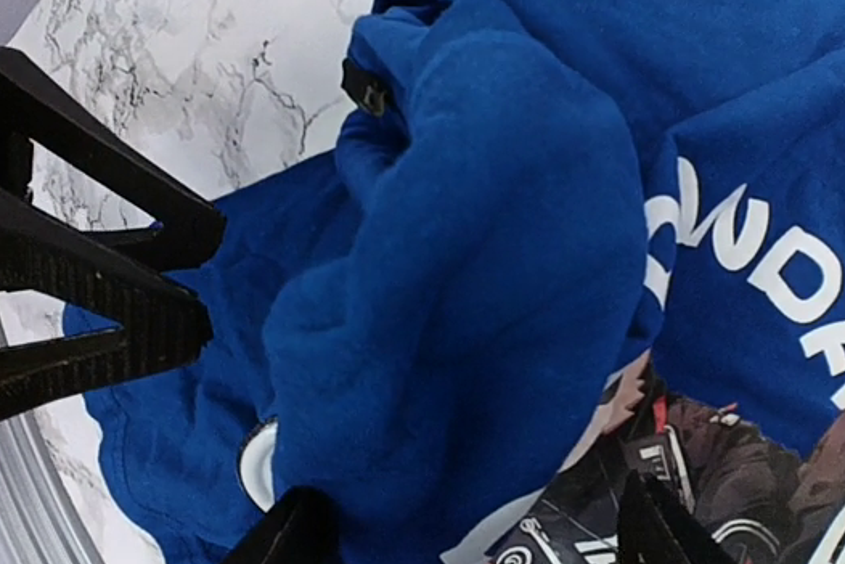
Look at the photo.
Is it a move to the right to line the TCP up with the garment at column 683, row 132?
yes
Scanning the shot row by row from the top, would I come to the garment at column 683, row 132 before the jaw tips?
yes
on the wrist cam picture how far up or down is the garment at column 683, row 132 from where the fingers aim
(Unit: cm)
up 5.1
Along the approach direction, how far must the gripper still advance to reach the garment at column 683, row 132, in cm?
7.5
